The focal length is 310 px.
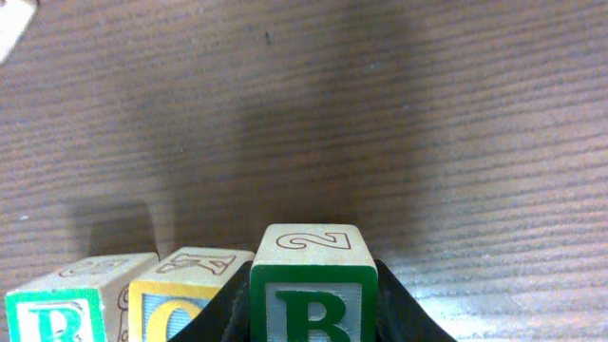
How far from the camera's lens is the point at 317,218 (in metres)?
0.110

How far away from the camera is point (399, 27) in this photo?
0.103 metres

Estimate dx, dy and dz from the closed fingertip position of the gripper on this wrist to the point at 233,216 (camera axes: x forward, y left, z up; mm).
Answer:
(17, 26, 17)

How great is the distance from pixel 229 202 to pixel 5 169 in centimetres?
9.1

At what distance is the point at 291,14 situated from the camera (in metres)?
0.106

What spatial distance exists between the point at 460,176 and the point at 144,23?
124 millimetres

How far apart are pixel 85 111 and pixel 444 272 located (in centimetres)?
14.4

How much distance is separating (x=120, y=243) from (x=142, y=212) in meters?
0.016

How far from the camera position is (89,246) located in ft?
0.389

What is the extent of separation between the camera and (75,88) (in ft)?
0.376

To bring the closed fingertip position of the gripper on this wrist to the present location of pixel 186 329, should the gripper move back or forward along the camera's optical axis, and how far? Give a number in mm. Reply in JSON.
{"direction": "back", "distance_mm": 34}

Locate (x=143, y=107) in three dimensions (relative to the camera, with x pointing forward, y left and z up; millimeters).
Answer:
(113, 60, 23)

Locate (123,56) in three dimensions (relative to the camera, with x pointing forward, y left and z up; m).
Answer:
(0.112, 0.067, 0.042)

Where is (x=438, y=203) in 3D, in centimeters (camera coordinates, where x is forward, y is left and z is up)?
(10.6, -4.6, -1.1)

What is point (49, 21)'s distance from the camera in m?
0.114

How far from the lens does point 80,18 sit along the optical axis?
0.369ft

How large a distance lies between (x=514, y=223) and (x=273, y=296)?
86 millimetres

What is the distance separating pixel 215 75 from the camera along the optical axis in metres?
0.110

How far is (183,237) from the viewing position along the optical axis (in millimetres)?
115

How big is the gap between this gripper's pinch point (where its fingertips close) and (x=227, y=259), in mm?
26

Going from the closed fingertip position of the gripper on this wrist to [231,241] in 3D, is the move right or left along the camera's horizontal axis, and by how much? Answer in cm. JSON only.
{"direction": "left", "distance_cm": 2.6}

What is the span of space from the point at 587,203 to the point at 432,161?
0.173ft
